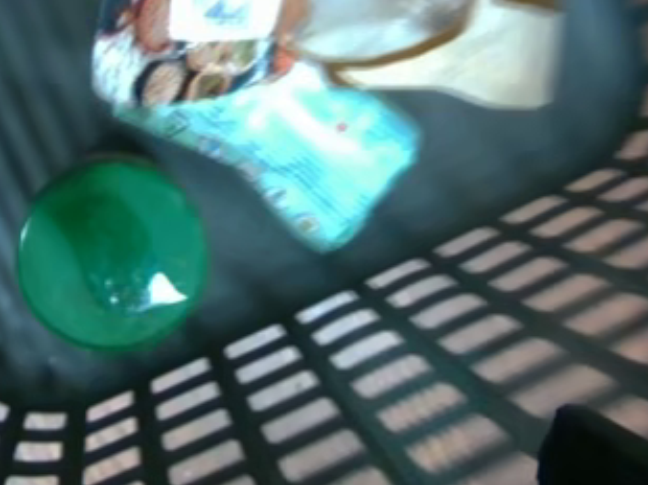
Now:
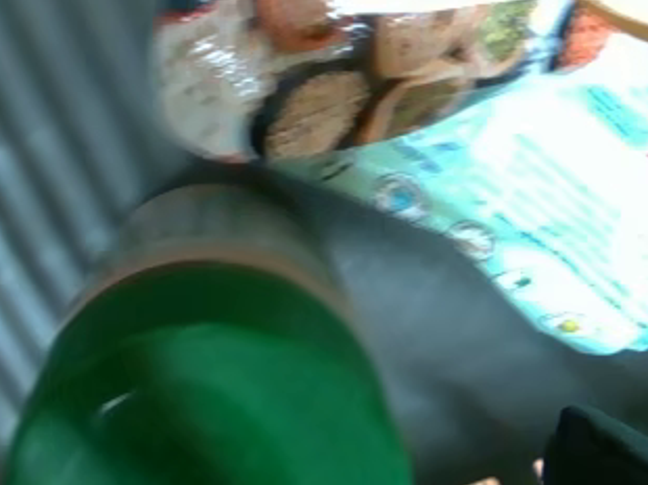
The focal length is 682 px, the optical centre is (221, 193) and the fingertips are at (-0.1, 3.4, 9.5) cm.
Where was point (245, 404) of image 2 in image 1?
[132, 205]
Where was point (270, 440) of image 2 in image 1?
[143, 224]
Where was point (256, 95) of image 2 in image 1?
[136, 73]
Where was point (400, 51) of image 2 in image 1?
[197, 57]
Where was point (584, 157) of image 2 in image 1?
[301, 127]
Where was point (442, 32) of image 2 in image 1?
[215, 50]
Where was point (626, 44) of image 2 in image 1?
[304, 67]
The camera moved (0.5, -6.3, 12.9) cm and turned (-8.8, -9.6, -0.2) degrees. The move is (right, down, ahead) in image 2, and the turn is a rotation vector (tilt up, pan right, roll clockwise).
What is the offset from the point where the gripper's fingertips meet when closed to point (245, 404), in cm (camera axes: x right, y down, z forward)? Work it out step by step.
Match in image 1: (132, 205)
Lens distortion: small
Corrected for the turn = (132, 205) rotated by (8.8, 9.6, 0.2) degrees = (247, 100)
Parallax in y = 100 - 404 = -304 px
Pixels from centre = 100 - 193 = -93 px
Depth = (focal length * move down - pixels from centre * move ahead) / parallax = (682 * (-6.3) - (-93) * 12.9) / (-304) = (-4296.6 - (-1199.7)) / (-304) = -3096.9 / (-304) = 10.2 cm
Right of the camera = (x - centre x) * depth / focal length = (245 - 221) * 10.2 / 682 = 0.4 cm
Down from the camera = (y - centre y) * depth / focal length = (404 - 193) * 10.2 / 682 = 3.2 cm
Offset = (right, down, depth) - fingertips = (0.4, 3.2, 10.2) - (-0.1, 3.4, 9.5) = (0.5, -0.2, 0.7) cm
If I closed now, would that point be between the fingertips? maybe
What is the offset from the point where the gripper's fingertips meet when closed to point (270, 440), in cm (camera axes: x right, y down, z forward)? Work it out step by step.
Match in image 1: (143, 224)
Lens distortion: small
Corrected for the turn = (143, 224) rotated by (8.8, 9.6, 0.2) degrees = (258, 119)
Parallax in y = 119 - 440 = -321 px
Pixels from centre = 119 - 193 = -74 px
Depth = (focal length * move down - pixels from centre * move ahead) / parallax = (682 * (-6.3) - (-74) * 12.9) / (-321) = (-4296.6 - (-954.6)) / (-321) = -3342 / (-321) = 10.4 cm
Right of the camera = (x - centre x) * depth / focal length = (270 - 221) * 10.4 / 682 = 0.7 cm
Down from the camera = (y - centre y) * depth / focal length = (440 - 193) * 10.4 / 682 = 3.8 cm
Offset = (right, down, depth) - fingertips = (0.7, 3.8, 10.4) - (-0.1, 3.4, 9.5) = (0.8, 0.4, 0.9) cm
If I closed now, would that point be between the fingertips? maybe
